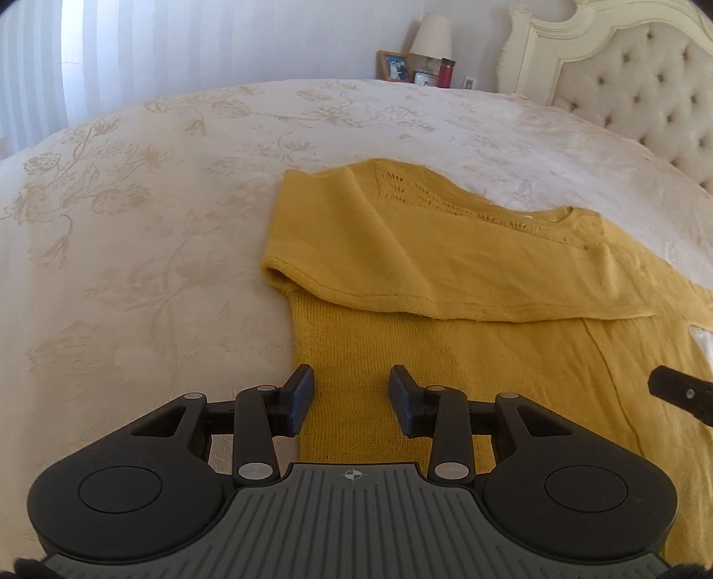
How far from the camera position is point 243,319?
0.16m

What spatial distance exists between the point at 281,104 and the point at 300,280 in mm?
386

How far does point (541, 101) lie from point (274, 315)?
4.701ft

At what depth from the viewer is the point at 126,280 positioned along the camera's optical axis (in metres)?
0.17

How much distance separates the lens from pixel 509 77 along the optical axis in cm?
105.8

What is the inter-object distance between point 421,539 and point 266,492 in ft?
0.10

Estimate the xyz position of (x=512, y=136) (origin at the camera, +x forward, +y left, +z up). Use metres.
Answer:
(0.559, -0.325, 0.328)

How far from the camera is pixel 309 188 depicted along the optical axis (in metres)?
0.24

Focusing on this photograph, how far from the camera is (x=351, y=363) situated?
150 mm

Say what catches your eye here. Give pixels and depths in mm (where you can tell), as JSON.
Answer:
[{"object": "white-shaded lamp", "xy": [430, 38], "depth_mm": 1119}, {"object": "red cylindrical container", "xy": [445, 71], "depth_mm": 1077}, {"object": "mustard-yellow knitted sweater", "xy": [445, 276], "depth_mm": 205}, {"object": "bed", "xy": [156, 187], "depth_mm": 246}, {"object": "tufted cream headboard", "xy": [645, 89]}]

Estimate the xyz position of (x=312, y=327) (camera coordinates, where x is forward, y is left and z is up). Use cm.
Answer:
(16.1, 2.0, -1.4)

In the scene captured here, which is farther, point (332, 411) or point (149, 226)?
point (149, 226)

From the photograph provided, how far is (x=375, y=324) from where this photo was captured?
0.17m

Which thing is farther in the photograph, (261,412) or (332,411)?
(332,411)

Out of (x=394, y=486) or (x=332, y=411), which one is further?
(x=332, y=411)

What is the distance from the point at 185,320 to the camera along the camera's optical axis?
0.15 metres

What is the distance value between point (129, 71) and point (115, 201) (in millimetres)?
936

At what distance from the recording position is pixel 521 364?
0.16 metres
